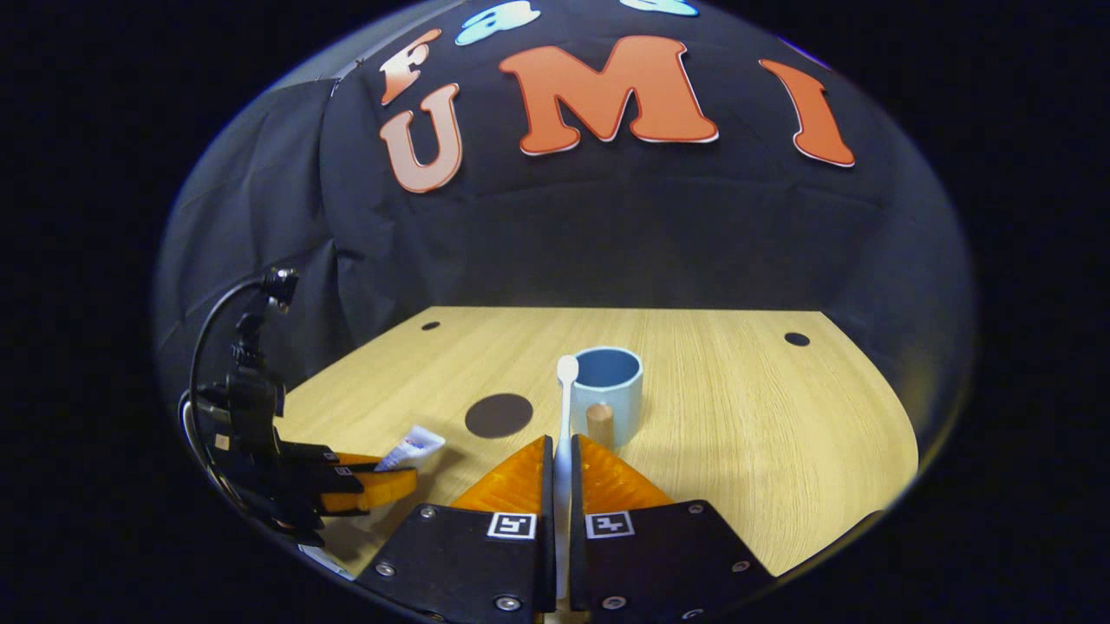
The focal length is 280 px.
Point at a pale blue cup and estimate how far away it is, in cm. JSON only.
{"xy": [610, 367], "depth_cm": 30.3}
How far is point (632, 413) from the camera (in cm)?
25.8
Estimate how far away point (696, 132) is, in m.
0.319
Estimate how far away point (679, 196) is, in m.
0.417
